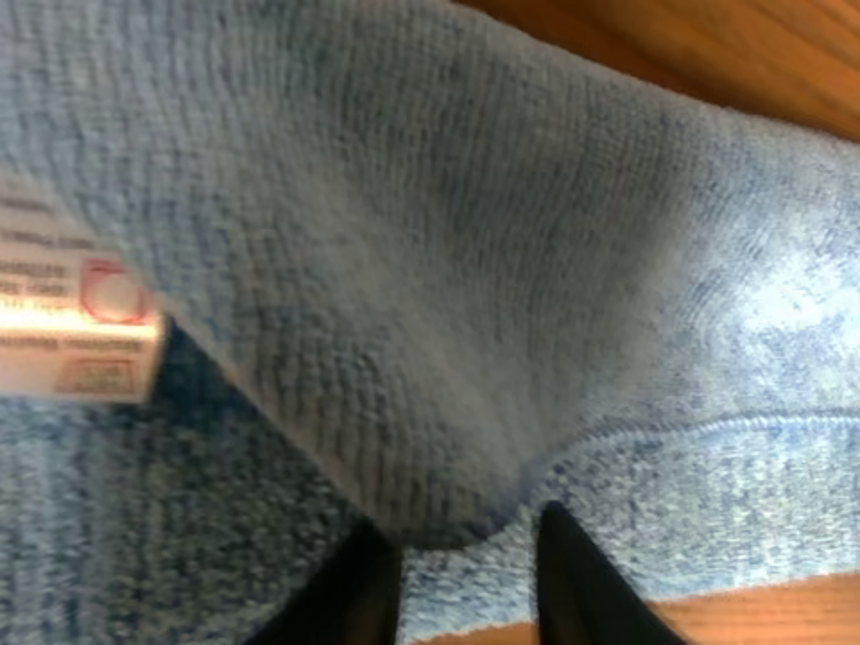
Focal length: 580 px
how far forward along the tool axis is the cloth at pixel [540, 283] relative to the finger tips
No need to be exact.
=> 3 cm.
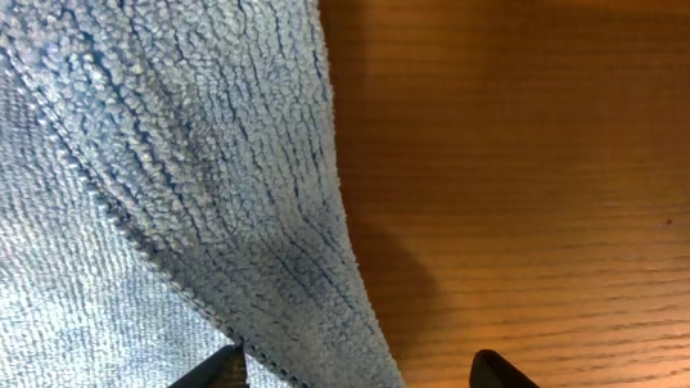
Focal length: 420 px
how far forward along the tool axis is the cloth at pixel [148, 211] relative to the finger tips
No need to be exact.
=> 4 cm.
